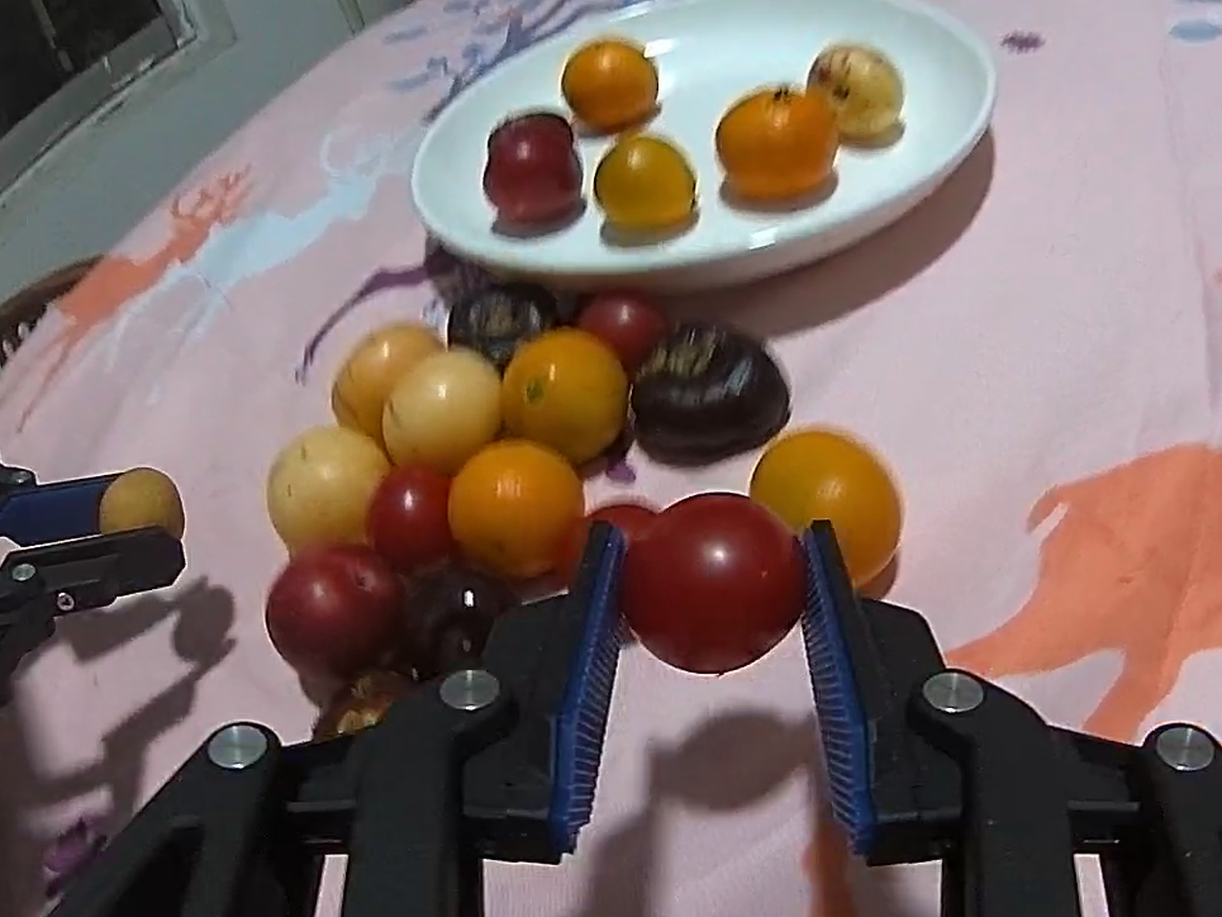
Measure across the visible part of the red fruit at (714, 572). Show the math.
True size ≈ 2.8 cm
Edge pixels: (714, 493), (714, 674)
Size in pixels = 674 − 493 = 181 px
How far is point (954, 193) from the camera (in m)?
0.296
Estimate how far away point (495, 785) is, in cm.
6.8
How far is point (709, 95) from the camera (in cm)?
38.1
